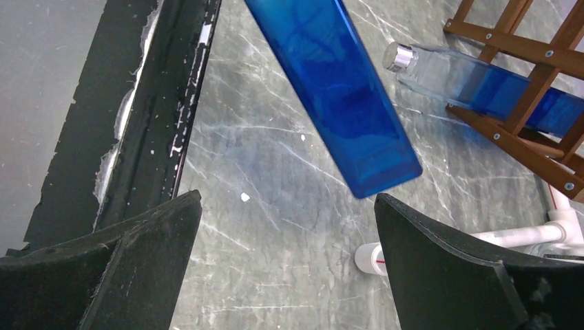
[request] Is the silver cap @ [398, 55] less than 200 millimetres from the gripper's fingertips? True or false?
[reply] False.
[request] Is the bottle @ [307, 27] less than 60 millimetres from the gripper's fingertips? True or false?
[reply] False.
